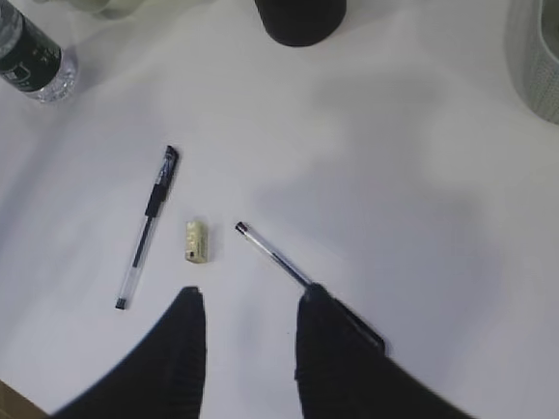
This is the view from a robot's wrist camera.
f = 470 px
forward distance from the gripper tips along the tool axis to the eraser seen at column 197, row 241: 9.5 inches
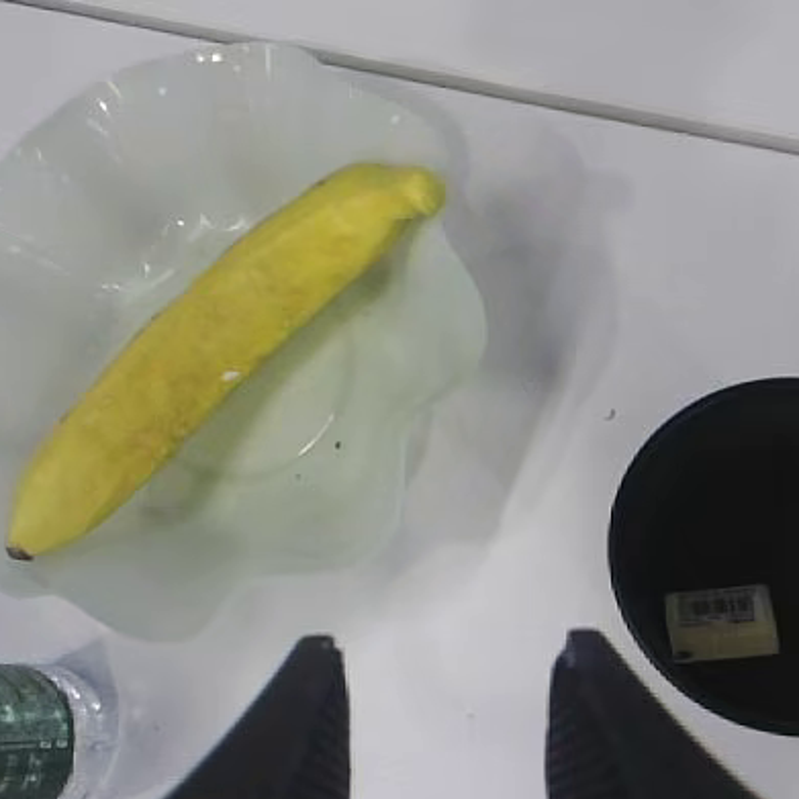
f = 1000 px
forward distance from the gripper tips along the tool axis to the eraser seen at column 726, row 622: 6.2 inches
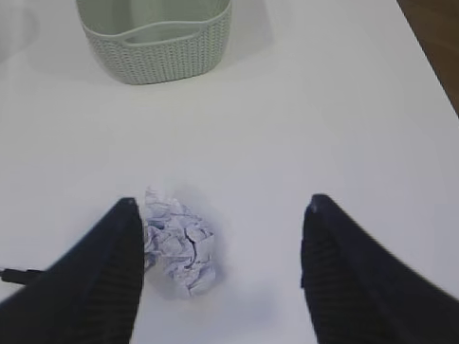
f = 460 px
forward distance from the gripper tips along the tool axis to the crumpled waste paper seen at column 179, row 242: 7.5 inches
